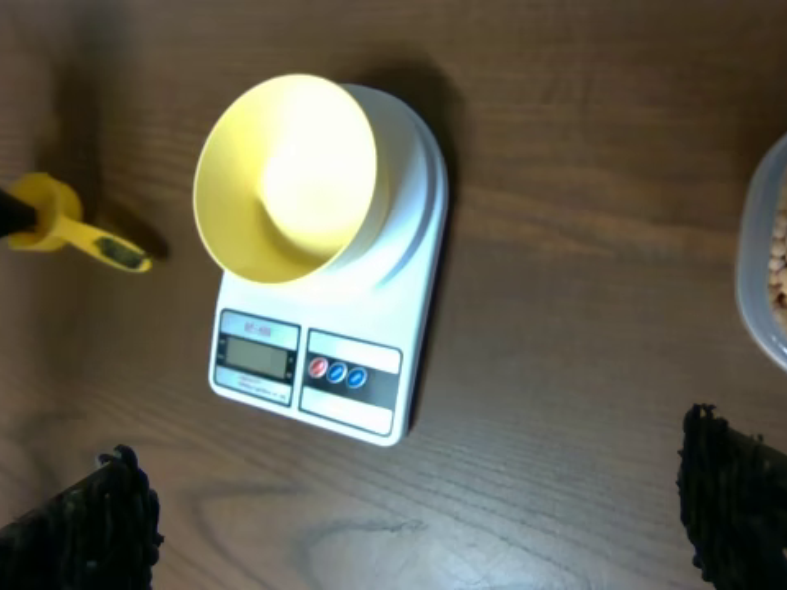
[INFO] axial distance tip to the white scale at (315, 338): 9.0 inches
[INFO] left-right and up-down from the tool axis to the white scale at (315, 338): left by 2.1 inches and down by 3.9 inches
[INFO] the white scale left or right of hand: left
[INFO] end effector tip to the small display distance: 11.1 inches
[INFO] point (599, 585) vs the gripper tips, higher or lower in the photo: lower
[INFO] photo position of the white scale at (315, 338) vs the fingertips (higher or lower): higher
